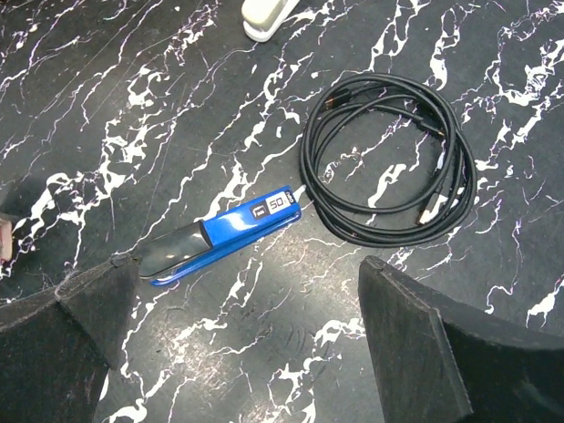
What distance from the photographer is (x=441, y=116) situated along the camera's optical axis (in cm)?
36.5

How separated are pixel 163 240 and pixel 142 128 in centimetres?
13.7

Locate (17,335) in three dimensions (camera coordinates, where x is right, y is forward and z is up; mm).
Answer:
(-52, 75, -25)

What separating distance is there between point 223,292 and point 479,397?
0.992 feet

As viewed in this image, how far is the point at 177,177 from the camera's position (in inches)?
14.54

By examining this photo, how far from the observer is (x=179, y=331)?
34.8 cm

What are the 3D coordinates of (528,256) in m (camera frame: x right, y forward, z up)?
(0.225, 0.367, -0.041)

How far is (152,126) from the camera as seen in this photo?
0.376 meters

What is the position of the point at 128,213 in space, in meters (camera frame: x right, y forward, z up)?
(-0.144, 0.363, -0.002)

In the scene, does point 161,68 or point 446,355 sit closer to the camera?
point 446,355

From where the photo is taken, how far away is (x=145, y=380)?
0.340 meters

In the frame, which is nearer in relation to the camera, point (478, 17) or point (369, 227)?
point (369, 227)

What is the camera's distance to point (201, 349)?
0.346 meters

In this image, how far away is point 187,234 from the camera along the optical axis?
0.987ft

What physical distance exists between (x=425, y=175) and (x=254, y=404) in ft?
0.851

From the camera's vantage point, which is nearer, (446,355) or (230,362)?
(446,355)

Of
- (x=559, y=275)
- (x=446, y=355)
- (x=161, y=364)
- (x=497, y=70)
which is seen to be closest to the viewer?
(x=446, y=355)

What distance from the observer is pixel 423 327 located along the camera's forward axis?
8.9 cm

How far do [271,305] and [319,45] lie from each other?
257 millimetres

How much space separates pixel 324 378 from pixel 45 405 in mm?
295

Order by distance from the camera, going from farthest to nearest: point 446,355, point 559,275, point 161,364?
point 559,275 → point 161,364 → point 446,355

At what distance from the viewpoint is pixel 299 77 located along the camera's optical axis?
1.274 feet
